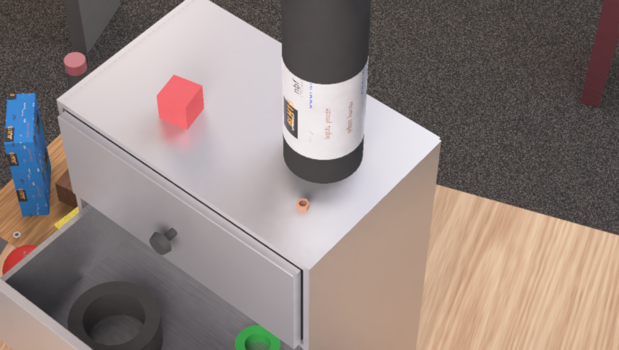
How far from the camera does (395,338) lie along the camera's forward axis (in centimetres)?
174.1

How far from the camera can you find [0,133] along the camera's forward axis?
3227 millimetres

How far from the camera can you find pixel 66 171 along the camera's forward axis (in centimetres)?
201.9

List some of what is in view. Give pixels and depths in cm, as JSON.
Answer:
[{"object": "nut", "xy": [303, 208], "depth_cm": 144.0}]

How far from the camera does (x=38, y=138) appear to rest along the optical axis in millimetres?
1953

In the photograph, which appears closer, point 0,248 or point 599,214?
point 0,248

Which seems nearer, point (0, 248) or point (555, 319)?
point (555, 319)

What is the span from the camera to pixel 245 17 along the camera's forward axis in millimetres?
3486

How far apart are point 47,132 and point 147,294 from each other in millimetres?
1631

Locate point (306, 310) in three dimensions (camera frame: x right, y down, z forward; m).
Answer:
(-0.004, 0.146, 1.457)

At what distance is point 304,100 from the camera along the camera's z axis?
1377 millimetres

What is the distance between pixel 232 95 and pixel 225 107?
20 millimetres

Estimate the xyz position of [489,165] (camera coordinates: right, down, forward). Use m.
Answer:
(0.419, -0.021, 3.170)

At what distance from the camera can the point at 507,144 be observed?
10.545 ft

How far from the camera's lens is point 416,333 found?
1.80 meters

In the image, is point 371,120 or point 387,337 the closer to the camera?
point 371,120

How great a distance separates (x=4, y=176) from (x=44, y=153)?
1170 mm

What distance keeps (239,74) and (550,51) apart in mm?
1972
